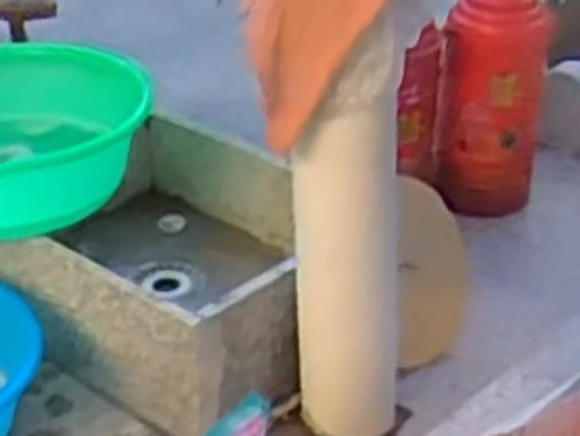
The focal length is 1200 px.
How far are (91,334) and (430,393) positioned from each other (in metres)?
0.417

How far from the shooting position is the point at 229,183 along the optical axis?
1.708 meters

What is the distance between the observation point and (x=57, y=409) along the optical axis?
56.66 inches

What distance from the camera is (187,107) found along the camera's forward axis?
269.5cm

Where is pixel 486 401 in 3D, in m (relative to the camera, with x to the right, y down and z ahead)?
(0.212, 0.200, 1.317)

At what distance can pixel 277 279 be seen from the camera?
136.4 centimetres

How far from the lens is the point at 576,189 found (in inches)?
74.27

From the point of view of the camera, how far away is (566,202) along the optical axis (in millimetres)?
1869

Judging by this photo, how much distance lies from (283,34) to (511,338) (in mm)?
595

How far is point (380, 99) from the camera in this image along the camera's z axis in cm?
117.6

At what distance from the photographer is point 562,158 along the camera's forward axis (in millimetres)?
1907

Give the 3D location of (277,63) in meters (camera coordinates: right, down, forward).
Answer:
(-0.014, -0.148, 1.182)

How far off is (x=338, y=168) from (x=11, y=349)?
0.520 meters

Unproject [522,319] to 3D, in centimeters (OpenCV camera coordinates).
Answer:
(30.2, 13.5, 160.3)

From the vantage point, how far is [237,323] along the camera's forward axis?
1355 millimetres

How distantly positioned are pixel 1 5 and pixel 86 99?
1.321ft

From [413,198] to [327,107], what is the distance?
1.177ft
